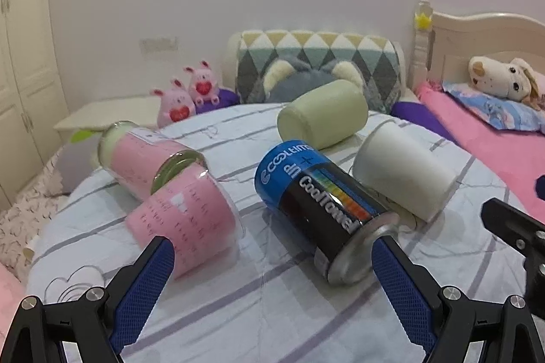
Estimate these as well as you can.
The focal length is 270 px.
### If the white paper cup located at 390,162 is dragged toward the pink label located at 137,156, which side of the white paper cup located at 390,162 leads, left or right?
left

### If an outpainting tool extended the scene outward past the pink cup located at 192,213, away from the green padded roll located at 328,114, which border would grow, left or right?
left

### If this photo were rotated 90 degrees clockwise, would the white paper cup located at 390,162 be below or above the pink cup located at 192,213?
below

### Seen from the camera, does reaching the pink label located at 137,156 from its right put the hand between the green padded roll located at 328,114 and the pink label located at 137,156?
yes

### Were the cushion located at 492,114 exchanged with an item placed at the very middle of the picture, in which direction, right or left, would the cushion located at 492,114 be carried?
left

